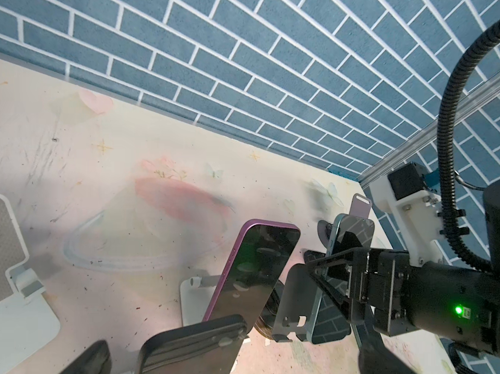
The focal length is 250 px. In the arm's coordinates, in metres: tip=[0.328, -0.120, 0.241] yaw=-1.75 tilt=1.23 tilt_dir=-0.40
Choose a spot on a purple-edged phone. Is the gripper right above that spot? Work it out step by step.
Purple-edged phone: at (263, 247)
Spot straight below the gripper: (166, 369)
Gap right in the image ≈ 0.081 m
Gap up in the image ≈ 0.099 m
Image right, in the arm's axes = (cos(yaw), sin(yaw)) = (cos(-1.75), sin(-1.75)) = (-0.178, -0.984)
Image up, in the arm's axes = (-sin(yaw), cos(yaw)) = (0.984, -0.178)
Move = gap right * image right + gap up * image up = 0.081 * (-0.178, -0.984) + 0.099 * (0.984, -0.178) = (0.083, -0.097) m
New position = tip + move = (0.328, -0.120) + (0.083, -0.097) = (0.411, -0.217) m
Length of the move = sqrt(0.083^2 + (-0.097)^2) = 0.128 m
Lined up (within 0.02 m)? 0.128 >= 0.02, so no
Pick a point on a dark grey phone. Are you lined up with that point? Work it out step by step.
Dark grey phone: at (186, 359)
Spot straight below the gripper: (166, 369)
Gap right in the image ≈ 0.012 m
Gap up in the image ≈ 0.005 m
Image right, in the arm's axes = (cos(yaw), sin(yaw)) = (cos(-1.75), sin(-1.75)) = (-0.178, -0.984)
Image up, in the arm's axes = (-sin(yaw), cos(yaw)) = (0.984, -0.178)
Move = gap right * image right + gap up * image up = 0.012 * (-0.178, -0.984) + 0.005 * (0.984, -0.178) = (0.003, -0.013) m
New position = tip + move = (0.328, -0.120) + (0.003, -0.013) = (0.331, -0.133) m
Length of the move = sqrt(0.003^2 + (-0.013)^2) = 0.013 m
Lined up (within 0.02 m)? 0.013 < 0.02, so yes
